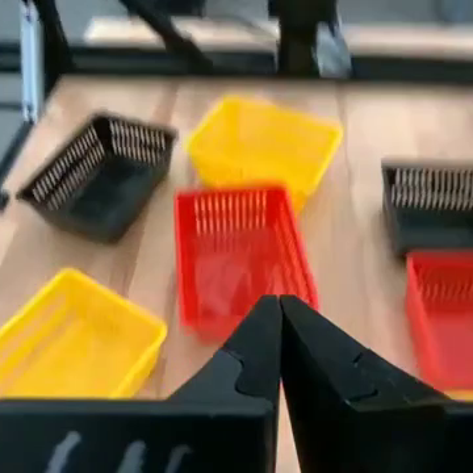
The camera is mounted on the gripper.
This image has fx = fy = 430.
(1) How far do the arm's fingertips sit from the black basket located at (90, 191)?
Solution: The Euclidean distance from the gripper fingertips to the black basket located at (90, 191) is 435 mm.
(2) How far do the arm's fingertips sit from the yellow basket located at (74, 348)?
Solution: The Euclidean distance from the gripper fingertips to the yellow basket located at (74, 348) is 313 mm.
